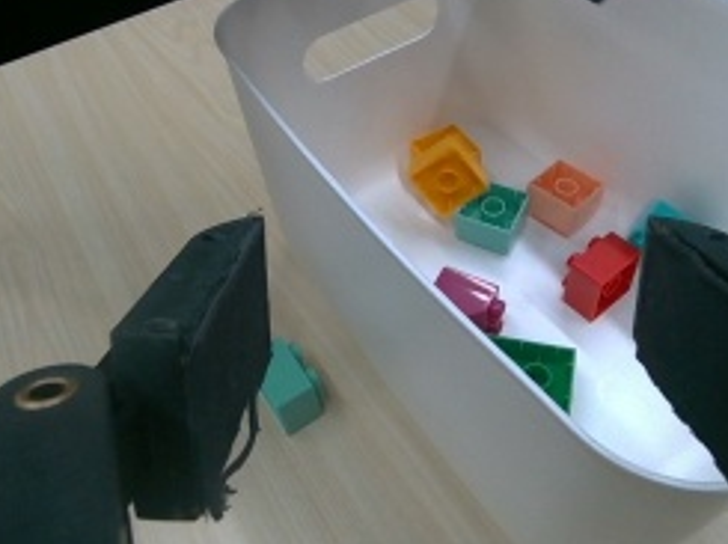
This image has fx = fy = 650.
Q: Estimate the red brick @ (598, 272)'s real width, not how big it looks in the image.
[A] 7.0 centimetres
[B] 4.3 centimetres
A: [B] 4.3 centimetres
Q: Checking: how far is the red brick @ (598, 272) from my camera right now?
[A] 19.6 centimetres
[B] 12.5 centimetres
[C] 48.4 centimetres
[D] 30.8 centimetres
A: [D] 30.8 centimetres
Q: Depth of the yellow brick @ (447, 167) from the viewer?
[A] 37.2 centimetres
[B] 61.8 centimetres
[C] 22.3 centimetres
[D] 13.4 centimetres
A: [A] 37.2 centimetres
